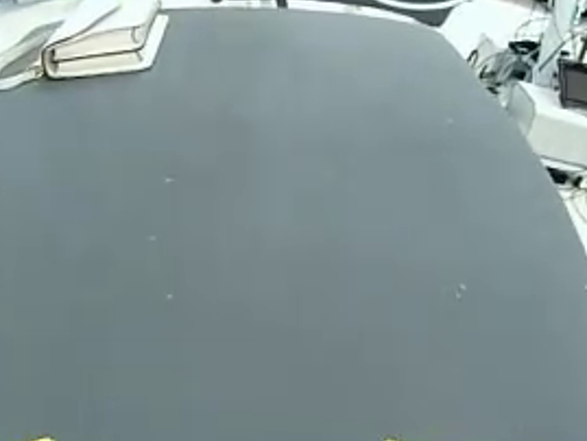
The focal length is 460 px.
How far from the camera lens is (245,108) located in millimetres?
482

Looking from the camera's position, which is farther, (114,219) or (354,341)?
(114,219)

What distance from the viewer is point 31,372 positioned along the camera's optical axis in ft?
0.808

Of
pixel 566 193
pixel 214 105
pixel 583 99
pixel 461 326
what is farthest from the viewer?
pixel 566 193

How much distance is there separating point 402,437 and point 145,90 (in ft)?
1.469

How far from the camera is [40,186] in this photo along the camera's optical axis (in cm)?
37.4

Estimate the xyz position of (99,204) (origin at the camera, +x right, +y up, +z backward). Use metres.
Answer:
(-0.160, 0.017, -0.362)

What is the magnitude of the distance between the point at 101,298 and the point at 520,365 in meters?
0.298

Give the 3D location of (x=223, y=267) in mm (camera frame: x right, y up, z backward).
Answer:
(-49, -33, -323)

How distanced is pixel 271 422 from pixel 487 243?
0.237 metres

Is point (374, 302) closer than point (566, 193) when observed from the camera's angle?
Yes

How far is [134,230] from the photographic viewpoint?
34.2 centimetres

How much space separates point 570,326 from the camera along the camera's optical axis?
12.40 inches

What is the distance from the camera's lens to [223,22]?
0.679m

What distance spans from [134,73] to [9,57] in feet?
0.830

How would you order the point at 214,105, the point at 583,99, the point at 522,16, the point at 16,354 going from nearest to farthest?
the point at 16,354 → the point at 214,105 → the point at 583,99 → the point at 522,16

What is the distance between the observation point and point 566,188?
181.2cm

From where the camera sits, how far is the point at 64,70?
52.5 cm

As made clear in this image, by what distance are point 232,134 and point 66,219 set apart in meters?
0.179

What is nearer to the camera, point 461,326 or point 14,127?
point 461,326

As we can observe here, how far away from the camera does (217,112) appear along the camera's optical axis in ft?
1.556

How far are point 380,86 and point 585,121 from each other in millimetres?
1574

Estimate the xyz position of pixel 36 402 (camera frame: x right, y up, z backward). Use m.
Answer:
(-0.155, -0.108, -0.232)
